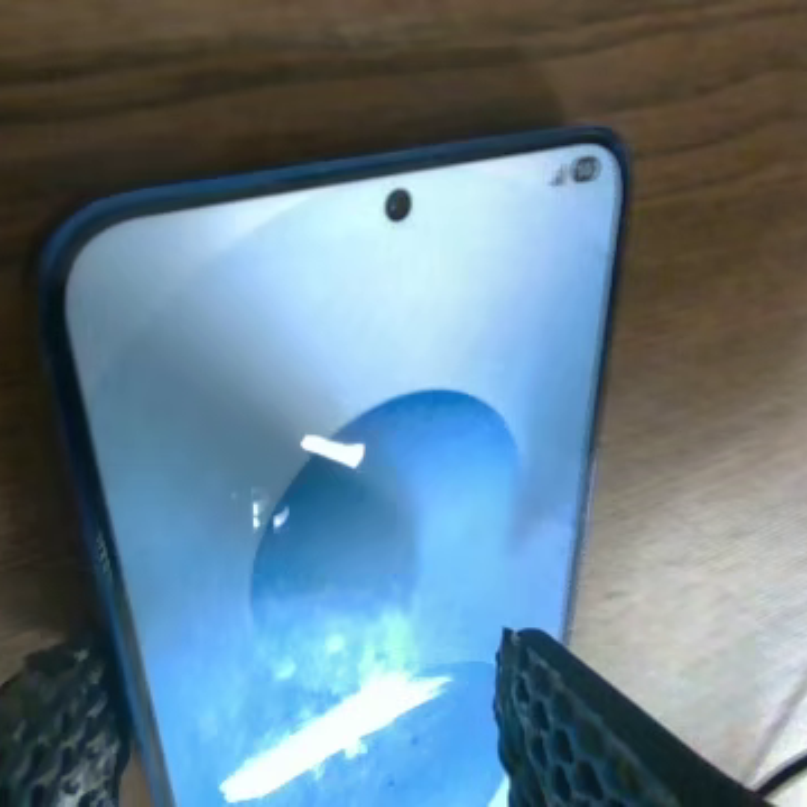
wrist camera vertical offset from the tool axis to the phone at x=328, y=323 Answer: 0.045 metres up.
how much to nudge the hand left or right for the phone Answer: 0.001 metres right.
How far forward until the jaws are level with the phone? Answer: 0.006 metres.
